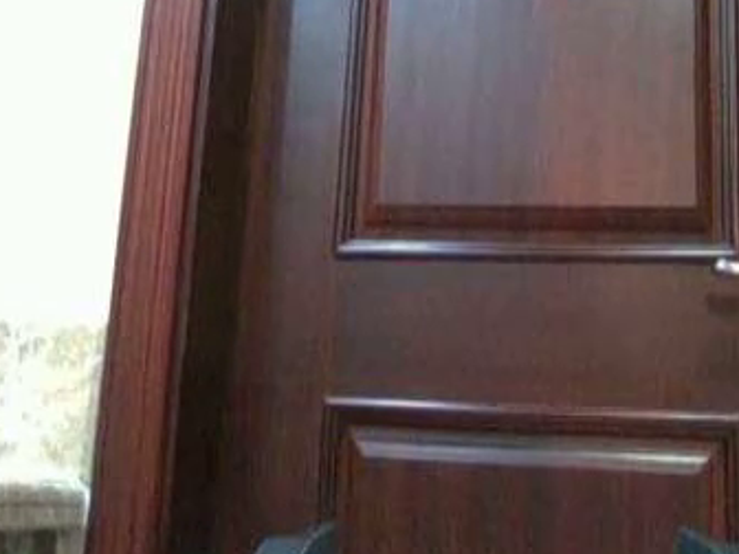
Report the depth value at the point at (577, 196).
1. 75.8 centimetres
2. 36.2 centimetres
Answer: 1.
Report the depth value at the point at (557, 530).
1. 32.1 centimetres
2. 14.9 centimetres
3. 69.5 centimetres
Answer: 3.
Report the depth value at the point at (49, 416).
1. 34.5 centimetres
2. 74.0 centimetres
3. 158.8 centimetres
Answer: 2.
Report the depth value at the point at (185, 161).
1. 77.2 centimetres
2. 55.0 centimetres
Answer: 1.
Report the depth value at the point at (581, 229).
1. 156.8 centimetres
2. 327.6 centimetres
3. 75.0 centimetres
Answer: 3.
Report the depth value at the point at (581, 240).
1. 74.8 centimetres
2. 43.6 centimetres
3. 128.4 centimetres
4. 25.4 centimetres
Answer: 1.
